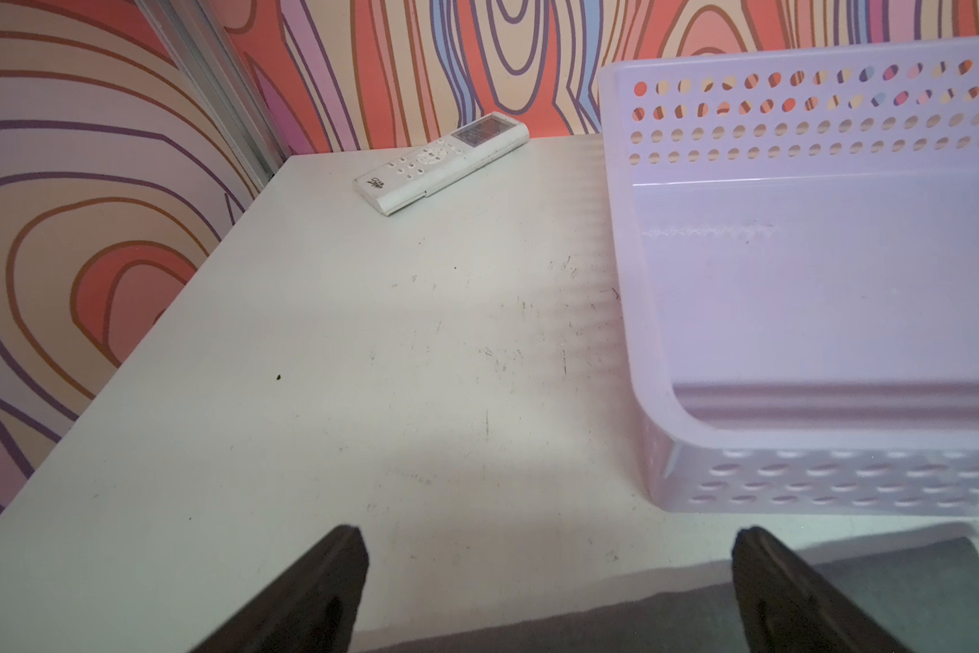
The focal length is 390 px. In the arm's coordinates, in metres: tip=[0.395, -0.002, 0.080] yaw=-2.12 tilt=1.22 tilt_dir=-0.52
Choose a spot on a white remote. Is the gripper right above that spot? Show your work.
White remote: pixel (440, 161)
Going straight down, the gripper lands at: (558, 608)
Offset right in the picture ≈ -0.093 m
Offset up in the picture ≈ 0.295 m
Picture right, in the arm's axes = (cos(yaw), sin(yaw)) = (cos(-2.12), sin(-2.12)) = (-0.522, -0.853)
Picture up, in the arm's axes = (-sin(yaw), cos(yaw)) = (0.853, -0.522)
Move = offset right × picture right + offset up × picture up = -0.093 × (-0.522, -0.853) + 0.295 × (0.853, -0.522) = (0.300, -0.075) m
Target = tip + move = (0.395, -0.002) + (0.300, -0.075) = (0.695, -0.077) m
Length of the move = √(0.300² + (-0.075)²) = 0.309 m
Lined up (within 0.02 m)? 0.309 ≥ 0.02, so no
